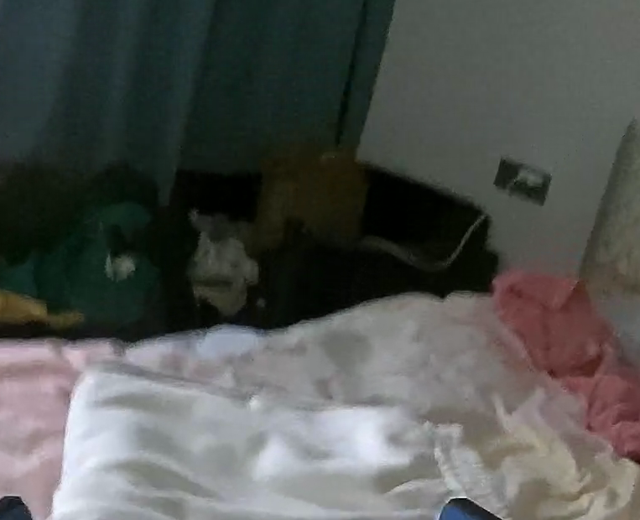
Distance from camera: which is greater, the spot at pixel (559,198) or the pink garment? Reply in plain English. Of the spot at pixel (559,198) and the pink garment, the more distant from the viewpoint is the spot at pixel (559,198).
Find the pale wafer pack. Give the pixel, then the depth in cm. This photo doesn't show any pale wafer pack.
